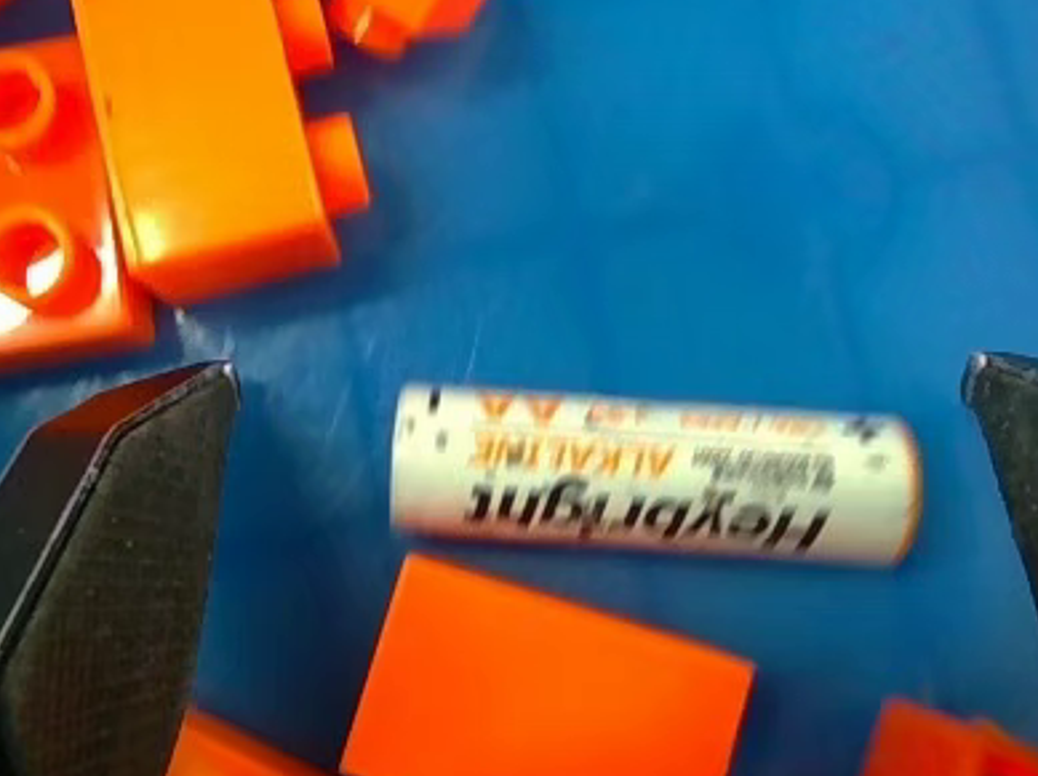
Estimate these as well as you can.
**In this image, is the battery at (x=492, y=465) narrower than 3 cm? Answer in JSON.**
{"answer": true}

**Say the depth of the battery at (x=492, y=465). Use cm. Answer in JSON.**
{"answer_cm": 10.3}

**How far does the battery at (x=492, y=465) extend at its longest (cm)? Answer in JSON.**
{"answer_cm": 5.3}

